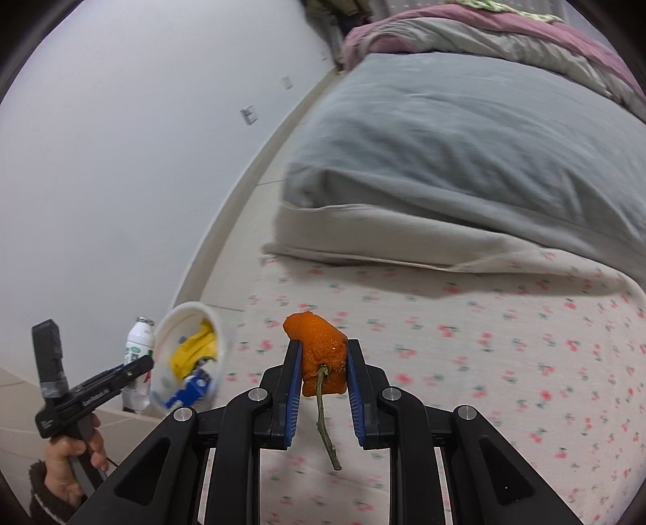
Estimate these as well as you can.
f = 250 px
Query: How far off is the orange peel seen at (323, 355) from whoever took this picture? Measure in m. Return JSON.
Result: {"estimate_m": 0.102}
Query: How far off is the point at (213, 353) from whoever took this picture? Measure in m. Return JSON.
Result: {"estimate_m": 0.347}
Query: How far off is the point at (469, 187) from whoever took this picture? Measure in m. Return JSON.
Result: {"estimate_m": 0.182}
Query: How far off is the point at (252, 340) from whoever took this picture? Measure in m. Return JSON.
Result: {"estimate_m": 0.276}
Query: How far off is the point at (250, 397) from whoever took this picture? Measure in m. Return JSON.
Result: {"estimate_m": 0.071}
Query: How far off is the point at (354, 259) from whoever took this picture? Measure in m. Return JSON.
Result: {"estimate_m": 0.265}
